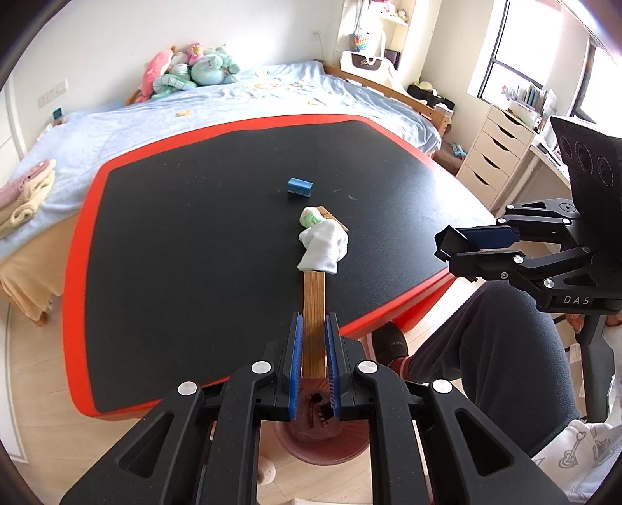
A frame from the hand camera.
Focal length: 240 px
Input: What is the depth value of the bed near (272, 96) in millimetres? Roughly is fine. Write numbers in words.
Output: eight hundred twenty-nine millimetres
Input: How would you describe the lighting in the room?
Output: Bright, with daylight from the windows.
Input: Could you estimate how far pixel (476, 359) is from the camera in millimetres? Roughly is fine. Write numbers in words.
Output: two hundred sixty-two millimetres
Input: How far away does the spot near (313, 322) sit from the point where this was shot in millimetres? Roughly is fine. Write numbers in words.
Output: one hundred twenty-two millimetres
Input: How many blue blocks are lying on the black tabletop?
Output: One blue block.
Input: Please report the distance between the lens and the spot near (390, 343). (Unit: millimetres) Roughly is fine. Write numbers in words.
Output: six hundred twenty-seven millimetres
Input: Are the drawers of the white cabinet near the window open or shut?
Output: The drawers of the white cabinet are shut.
